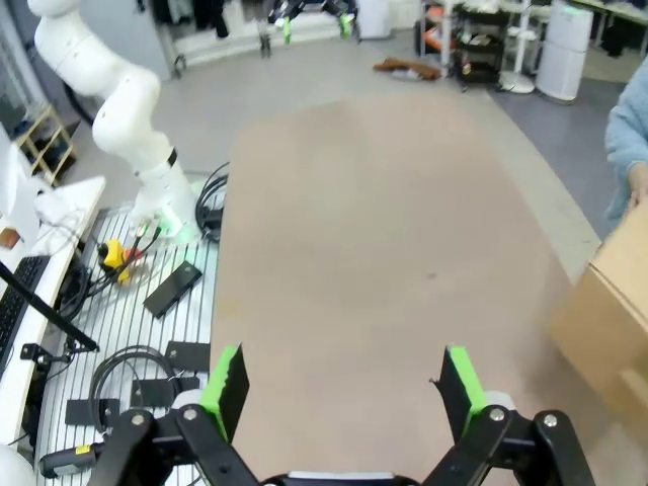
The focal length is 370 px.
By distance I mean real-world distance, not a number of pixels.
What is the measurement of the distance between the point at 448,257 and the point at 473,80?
2.641 metres

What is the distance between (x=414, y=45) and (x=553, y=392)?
3580 millimetres

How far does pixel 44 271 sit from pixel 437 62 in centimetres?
343.4

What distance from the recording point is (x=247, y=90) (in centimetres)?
299.4

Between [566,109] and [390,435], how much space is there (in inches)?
122.73

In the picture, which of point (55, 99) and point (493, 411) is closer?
point (493, 411)

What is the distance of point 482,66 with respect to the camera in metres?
2.601

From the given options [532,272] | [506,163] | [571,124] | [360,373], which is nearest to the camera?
[360,373]

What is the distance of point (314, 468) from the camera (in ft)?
1.297

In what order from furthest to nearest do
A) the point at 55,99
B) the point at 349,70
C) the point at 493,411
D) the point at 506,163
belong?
1. the point at 55,99
2. the point at 349,70
3. the point at 506,163
4. the point at 493,411

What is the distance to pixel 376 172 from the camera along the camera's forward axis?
72.1 cm

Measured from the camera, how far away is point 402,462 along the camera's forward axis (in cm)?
38.7

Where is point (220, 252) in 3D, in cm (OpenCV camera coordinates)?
(-19.0, 0.2, 63.9)

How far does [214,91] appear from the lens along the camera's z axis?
3.088 m

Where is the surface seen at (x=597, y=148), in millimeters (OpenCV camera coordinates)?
(2027, -765, 2044)

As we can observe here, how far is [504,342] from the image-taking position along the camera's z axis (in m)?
0.464

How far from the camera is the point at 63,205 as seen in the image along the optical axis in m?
0.947

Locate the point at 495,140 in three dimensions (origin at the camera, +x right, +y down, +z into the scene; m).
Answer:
(1.155, -0.751, 2.164)

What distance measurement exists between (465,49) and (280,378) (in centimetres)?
283.5

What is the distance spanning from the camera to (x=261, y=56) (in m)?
3.551

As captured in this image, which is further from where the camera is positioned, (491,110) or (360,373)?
(491,110)

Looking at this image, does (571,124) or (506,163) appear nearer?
(506,163)

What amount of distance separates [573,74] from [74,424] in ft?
11.710
